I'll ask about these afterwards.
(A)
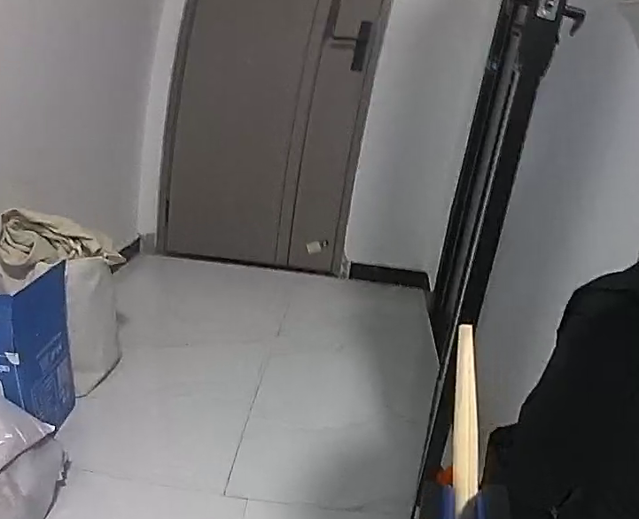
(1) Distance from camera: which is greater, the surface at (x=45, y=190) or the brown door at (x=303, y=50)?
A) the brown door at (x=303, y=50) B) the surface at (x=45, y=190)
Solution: A
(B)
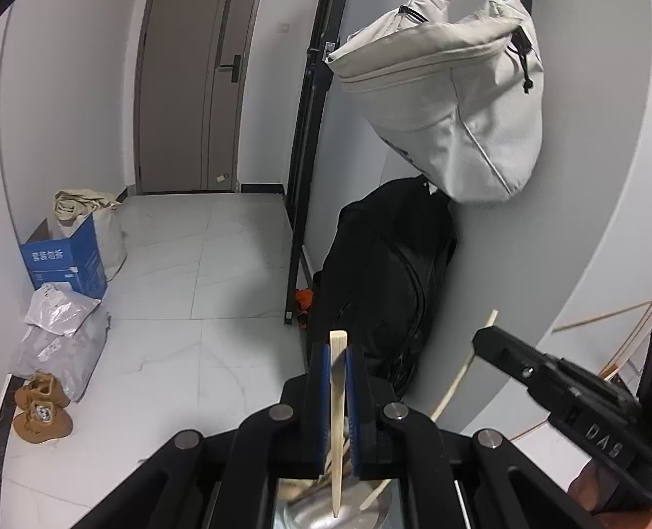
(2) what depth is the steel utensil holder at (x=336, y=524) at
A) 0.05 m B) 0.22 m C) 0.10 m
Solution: B
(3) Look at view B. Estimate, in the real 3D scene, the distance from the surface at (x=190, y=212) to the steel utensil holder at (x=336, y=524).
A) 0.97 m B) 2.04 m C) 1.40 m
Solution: B
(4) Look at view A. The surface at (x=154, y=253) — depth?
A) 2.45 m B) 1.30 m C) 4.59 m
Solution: A
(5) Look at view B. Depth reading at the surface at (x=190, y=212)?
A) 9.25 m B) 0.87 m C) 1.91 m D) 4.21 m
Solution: C
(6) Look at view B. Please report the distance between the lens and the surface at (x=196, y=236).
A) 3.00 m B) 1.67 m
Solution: B
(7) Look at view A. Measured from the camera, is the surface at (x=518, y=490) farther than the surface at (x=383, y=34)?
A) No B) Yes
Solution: A
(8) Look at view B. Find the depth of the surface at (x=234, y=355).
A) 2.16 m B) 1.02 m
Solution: B
